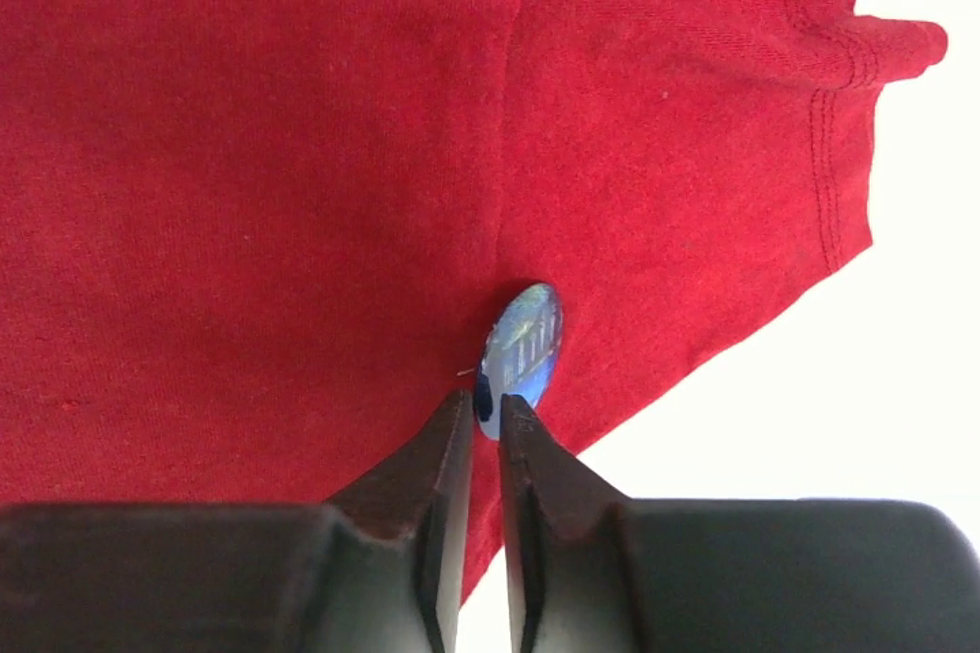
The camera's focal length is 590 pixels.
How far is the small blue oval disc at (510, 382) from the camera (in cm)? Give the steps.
True size: about 4.3 cm
Endpoints: (492, 438), (544, 284)
Size in pixels = sqrt((544 - 492)^2 + (438 - 284)^2) = 163 px
Distance = focal length * true size / size in pixels = 590 * 4.3 / 163 = 15.6 cm
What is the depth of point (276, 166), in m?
0.11
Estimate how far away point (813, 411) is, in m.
0.31
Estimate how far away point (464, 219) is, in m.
0.14
